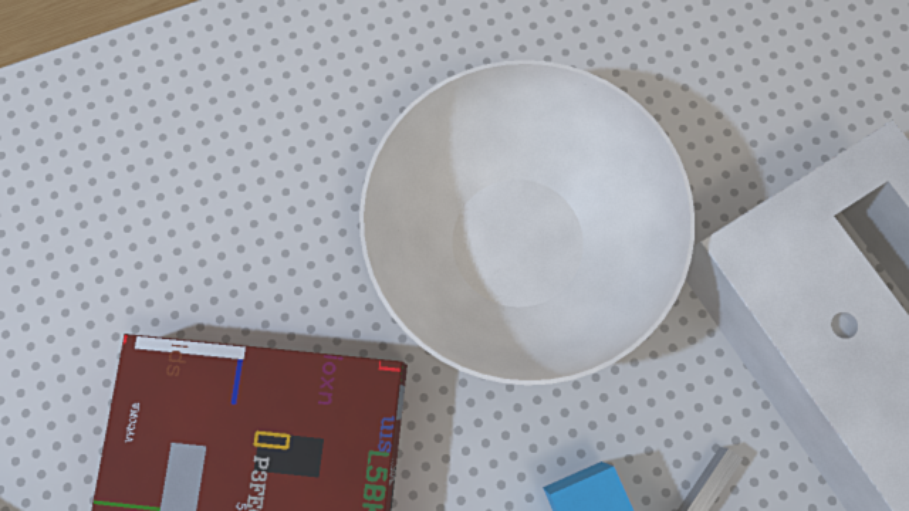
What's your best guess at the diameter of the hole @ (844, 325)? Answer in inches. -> about 0.5 inches
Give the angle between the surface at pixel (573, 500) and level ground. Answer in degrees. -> about 0°
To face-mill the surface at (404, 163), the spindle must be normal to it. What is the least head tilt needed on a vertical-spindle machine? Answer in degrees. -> about 60°
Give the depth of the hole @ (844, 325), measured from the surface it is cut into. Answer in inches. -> about 0.3 inches
